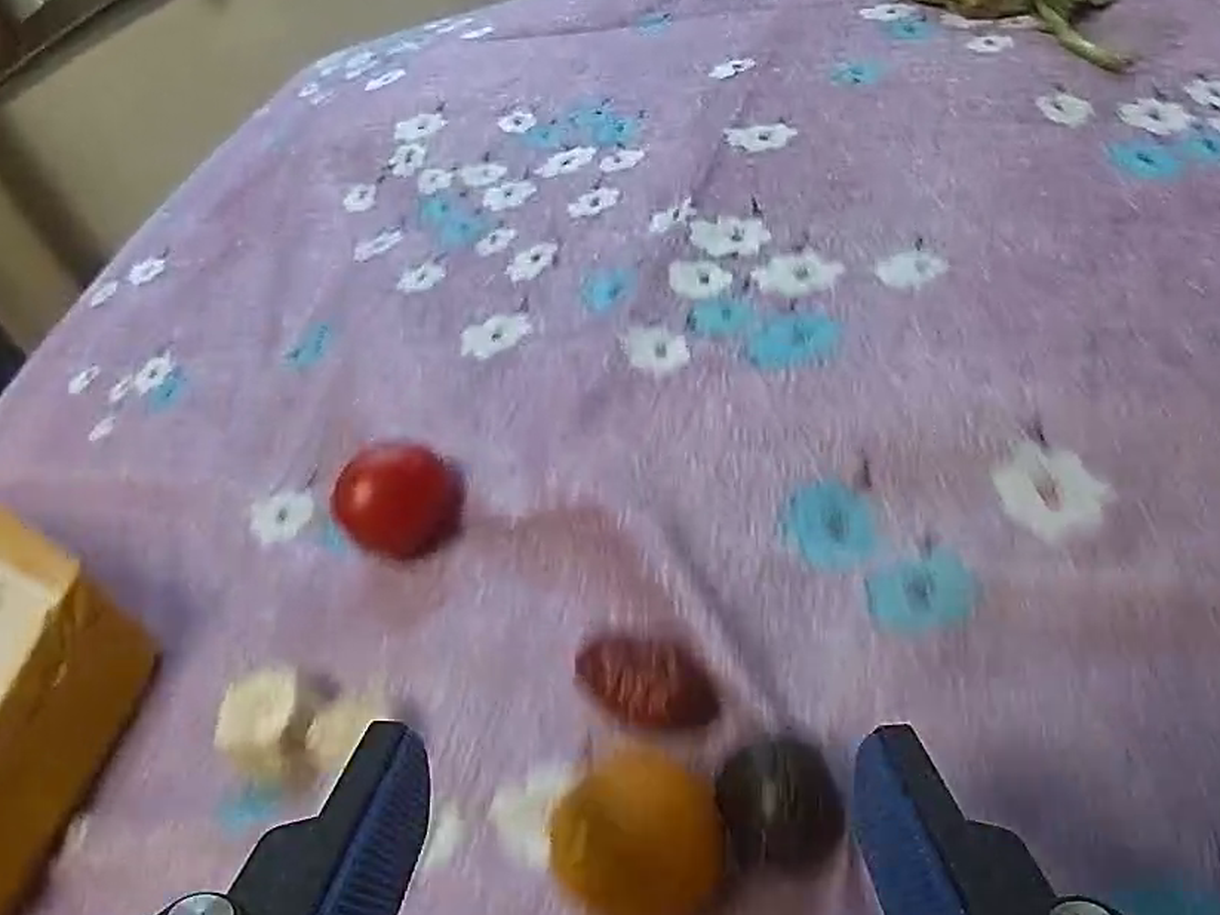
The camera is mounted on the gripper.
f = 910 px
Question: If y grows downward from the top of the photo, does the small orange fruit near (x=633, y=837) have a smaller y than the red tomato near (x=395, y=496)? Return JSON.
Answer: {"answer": "no"}

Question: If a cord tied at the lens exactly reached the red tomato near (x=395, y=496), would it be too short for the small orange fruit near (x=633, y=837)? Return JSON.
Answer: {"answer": "no"}

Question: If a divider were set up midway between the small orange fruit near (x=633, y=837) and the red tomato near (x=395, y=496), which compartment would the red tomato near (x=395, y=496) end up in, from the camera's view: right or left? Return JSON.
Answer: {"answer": "left"}

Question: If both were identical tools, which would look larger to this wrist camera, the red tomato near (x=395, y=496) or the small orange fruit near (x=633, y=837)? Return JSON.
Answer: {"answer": "the small orange fruit"}

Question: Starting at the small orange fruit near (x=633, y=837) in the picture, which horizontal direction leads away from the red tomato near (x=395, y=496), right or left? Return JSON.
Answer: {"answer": "right"}

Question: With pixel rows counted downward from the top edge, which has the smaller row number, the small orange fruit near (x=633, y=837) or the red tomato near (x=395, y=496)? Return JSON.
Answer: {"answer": "the red tomato"}

